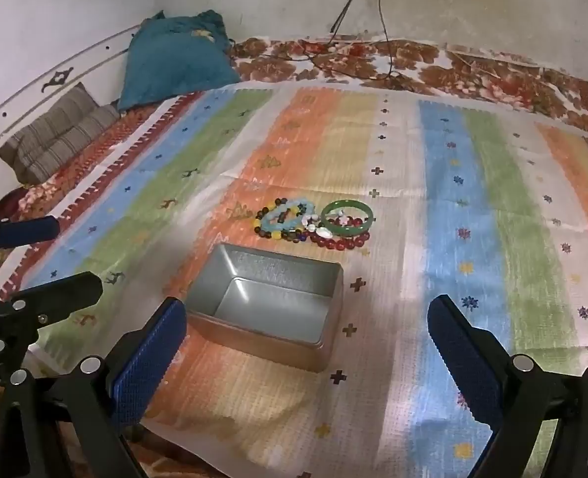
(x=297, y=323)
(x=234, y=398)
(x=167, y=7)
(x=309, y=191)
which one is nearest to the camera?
(x=234, y=398)

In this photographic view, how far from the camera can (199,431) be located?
0.751 ft

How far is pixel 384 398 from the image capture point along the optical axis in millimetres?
252

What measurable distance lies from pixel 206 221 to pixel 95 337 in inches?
9.43

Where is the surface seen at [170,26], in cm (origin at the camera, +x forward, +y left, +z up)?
(91.2, 50.8, 82.4)

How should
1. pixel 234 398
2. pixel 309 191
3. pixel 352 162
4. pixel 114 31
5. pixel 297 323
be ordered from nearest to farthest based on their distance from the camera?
pixel 234 398 → pixel 297 323 → pixel 309 191 → pixel 352 162 → pixel 114 31

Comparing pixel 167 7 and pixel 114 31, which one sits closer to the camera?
pixel 114 31

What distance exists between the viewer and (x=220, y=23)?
3.276ft

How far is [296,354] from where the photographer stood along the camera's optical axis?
0.876 feet

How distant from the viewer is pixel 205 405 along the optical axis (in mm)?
268

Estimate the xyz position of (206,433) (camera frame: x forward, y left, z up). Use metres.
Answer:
(0.222, 0.079, -0.173)

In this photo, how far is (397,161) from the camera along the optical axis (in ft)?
1.655

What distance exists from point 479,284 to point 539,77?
900 millimetres

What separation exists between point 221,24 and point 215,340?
1227mm

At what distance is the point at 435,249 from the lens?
374mm

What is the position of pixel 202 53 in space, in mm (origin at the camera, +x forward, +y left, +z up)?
(812, 302, 585)

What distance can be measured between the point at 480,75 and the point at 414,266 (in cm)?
77.6

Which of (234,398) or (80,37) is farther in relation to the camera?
(80,37)

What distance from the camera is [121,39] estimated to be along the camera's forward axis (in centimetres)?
87.4

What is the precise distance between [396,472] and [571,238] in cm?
44.1

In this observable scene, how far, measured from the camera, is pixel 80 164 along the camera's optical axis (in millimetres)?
625

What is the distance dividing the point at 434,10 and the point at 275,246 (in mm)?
974

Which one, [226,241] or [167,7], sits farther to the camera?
[167,7]
